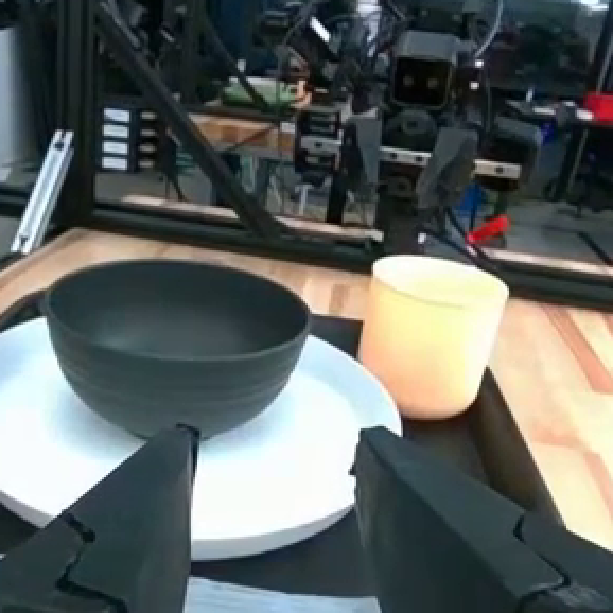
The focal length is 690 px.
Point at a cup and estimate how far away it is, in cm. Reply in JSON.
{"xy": [423, 338], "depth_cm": 43.2}
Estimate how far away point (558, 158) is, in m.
4.20
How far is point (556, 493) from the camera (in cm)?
40.8
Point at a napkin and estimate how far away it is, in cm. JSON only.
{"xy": [249, 611], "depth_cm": 29.4}
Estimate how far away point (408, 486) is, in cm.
8.3
